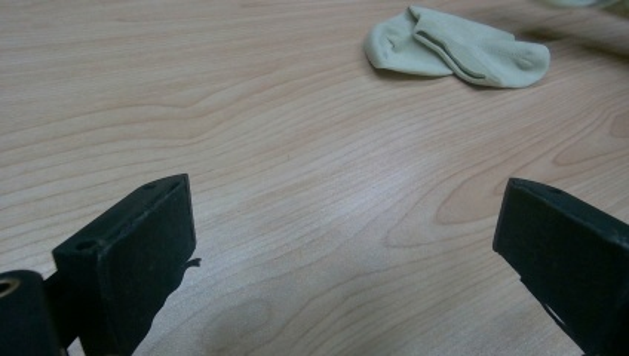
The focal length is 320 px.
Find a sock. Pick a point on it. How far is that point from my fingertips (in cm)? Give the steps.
Where the fingertips would meet: pixel (342, 199), depth ≈ 11.4 cm
Sock: pixel (491, 61), depth ≈ 23.3 cm
Ahead = object depth - fingertip depth = 23.3 - 11.4 = 11.9 cm
Right of the fingertips ≈ 11.9 cm
Down from the fingertips ≈ -9.3 cm
Straight-line distance = √(ahead² + right² + down²) = √(11.9² + 11.9² + (-9.3)²) = 19.2 cm
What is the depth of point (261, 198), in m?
0.145
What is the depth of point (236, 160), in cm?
15.7
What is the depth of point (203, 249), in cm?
12.7
